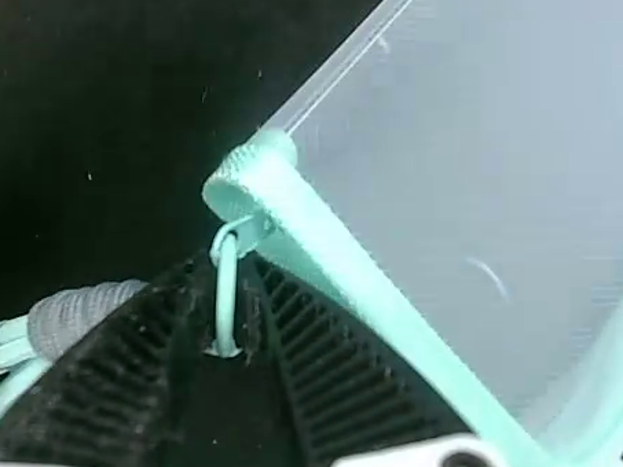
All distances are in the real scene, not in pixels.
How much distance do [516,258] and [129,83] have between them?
5.48 inches

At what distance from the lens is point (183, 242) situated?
0.197 metres

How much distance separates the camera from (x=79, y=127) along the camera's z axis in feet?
0.618

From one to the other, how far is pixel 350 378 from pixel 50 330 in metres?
0.086

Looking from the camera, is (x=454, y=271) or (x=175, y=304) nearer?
(x=175, y=304)

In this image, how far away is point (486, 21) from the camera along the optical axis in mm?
220

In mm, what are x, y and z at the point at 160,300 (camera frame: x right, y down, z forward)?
(-28, 12, 116)

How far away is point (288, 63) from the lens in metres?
0.201

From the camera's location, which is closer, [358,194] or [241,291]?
[241,291]

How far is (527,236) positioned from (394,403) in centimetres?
13.8

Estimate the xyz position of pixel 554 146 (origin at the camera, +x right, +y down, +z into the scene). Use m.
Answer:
(0.086, -0.031, 0.226)

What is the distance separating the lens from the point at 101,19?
0.188 metres

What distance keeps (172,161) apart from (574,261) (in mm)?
141

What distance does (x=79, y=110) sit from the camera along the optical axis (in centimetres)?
18.8

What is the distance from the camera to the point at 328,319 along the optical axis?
111mm

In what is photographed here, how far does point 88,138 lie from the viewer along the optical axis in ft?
0.621

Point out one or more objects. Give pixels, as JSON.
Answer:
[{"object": "grey ribbed collar", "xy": [79, 309]}]
